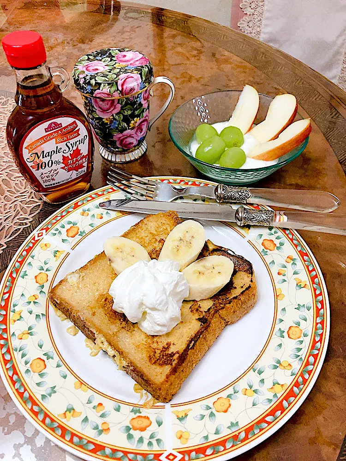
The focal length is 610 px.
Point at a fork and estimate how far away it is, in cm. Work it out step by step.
Location: (223, 192)
Endpoints: (107, 181), (337, 203)
Size in pixels = √((337 − 107)² + (203 − 181)²) = 231 px
True size ≈ 20.7 cm
Distance = focal length × true size / size in pixels = 610 × 20.7 / 231 = 54.7 cm
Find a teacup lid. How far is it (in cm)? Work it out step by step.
Location: (112, 73)
Endpoints: (72, 74), (152, 71)
Size in pixels = √((152 − 72)² + (74 − 71)²) = 80 px
True size ≈ 7.0 cm
Distance = focal length × true size / size in pixels = 610 × 7.0 / 80 = 53.4 cm
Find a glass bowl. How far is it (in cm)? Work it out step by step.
Location: (214, 115)
Endpoints: (175, 110), (282, 166)
Size in pixels = √((282 − 175)² + (166 − 110)²) = 121 px
True size ≈ 11.8 cm
Distance = focal length × true size / size in pixels = 610 × 11.8 / 121 = 59.5 cm
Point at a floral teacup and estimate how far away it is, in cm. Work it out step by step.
Location: (119, 99)
Endpoints: (109, 48), (130, 160)
Size in pixels = √((130 − 109)² + (160 − 48)²) = 114 px
True size ≈ 10.2 cm
Distance = focal length × true size / size in pixels = 610 × 10.2 / 114 = 54.6 cm
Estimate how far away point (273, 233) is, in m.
0.517
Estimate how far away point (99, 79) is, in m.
0.523
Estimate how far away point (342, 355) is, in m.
0.449
